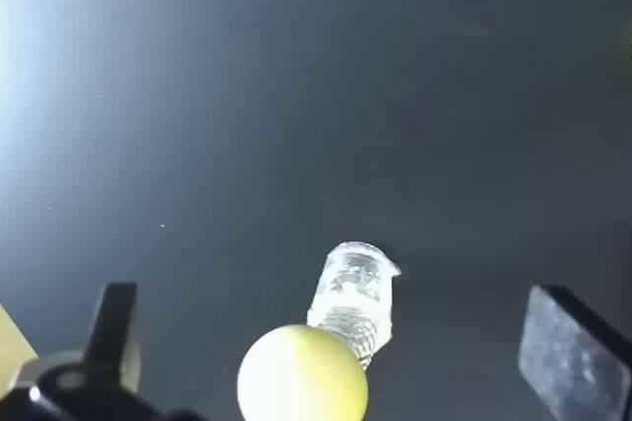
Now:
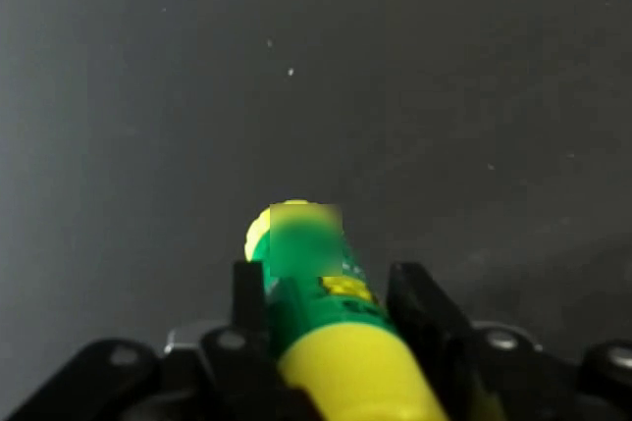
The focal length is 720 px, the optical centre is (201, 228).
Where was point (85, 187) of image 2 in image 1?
[543, 67]
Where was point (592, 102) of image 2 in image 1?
out of view
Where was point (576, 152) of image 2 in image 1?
out of view
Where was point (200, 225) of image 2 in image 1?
[610, 109]
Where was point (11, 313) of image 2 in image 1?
[447, 137]
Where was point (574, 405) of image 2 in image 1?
on the gripper
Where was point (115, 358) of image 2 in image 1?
on the gripper
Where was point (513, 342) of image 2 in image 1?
on the gripper
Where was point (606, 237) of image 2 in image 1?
out of view
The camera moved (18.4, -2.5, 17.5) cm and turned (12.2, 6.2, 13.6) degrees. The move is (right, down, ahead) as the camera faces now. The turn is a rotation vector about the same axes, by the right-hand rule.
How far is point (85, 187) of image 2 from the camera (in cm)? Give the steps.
Match in image 1: (543, 67)
Lens distortion: small
Without the rotation = (543, 67) rotated by (-12.2, -6.2, -13.6) degrees = (417, 164)
Disparity in x = 417 - 85 = 332 px
Pixels from centre = 417 - 201 = 216 px
Depth = (focal length * move right - pixels from centre * move ahead) / disparity = (720 * 18.4 - 216 * 17.5) / 332 = (13248 - 3780) / 332 = 9468 / 332 = 28.5 cm
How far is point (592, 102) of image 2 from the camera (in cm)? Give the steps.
Match in image 1: out of view, so can't triangulate
Depth ≈ 26.2 cm
